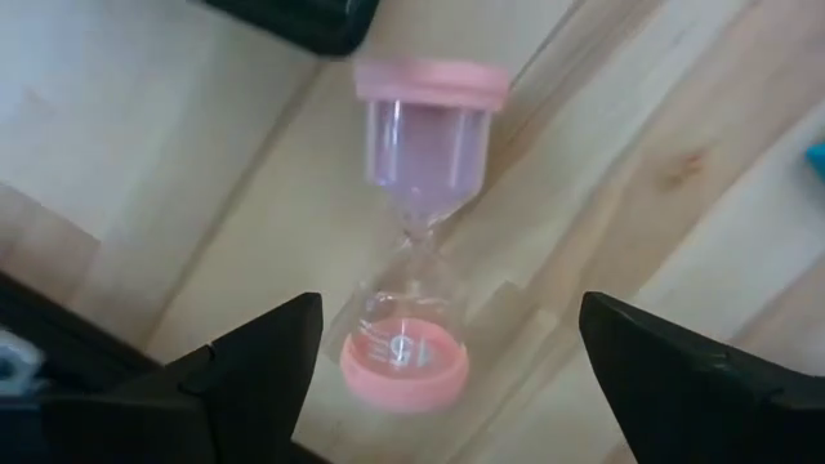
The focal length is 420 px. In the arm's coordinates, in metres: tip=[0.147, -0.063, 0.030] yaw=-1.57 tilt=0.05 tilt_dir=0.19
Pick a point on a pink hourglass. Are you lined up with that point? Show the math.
Pink hourglass: pixel (415, 232)
Going straight down, the gripper lands at: (445, 251)
Gap right in the image ≈ -0.011 m
Gap up in the image ≈ 0.007 m
Image right, in the arm's axes = (cos(yaw), sin(yaw)) = (cos(-1.57), sin(-1.57)) = (0.001, -1.000)
Image up, in the arm's axes = (-sin(yaw), cos(yaw)) = (1.000, 0.001)
Move = gap right × image right + gap up × image up = -0.011 × (0.001, -1.000) + 0.007 × (1.000, 0.001) = (0.007, 0.011) m
Goal = tip + move = (0.147, -0.063) + (0.007, 0.011) = (0.154, -0.052) m
Distance to move = √(0.007² + 0.011²) = 0.013 m
Lined up (within 0.02 m)? 0.013 < 0.02, so yes
